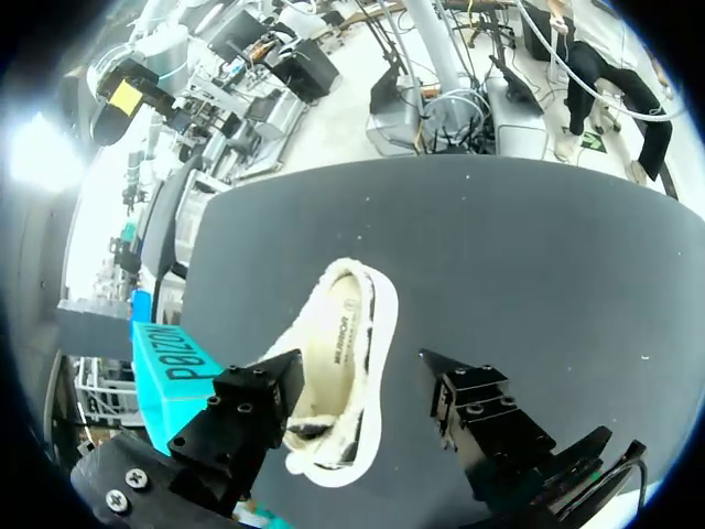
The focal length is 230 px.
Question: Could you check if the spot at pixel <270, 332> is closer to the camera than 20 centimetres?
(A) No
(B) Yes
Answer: A

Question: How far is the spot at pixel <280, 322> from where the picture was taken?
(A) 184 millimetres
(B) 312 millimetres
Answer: B

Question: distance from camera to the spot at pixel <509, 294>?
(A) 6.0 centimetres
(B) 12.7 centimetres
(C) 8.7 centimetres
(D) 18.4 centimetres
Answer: D

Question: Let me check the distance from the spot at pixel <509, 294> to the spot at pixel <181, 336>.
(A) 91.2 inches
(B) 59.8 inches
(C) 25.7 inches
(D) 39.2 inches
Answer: C

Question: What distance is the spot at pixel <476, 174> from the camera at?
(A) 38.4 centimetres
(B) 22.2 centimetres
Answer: B

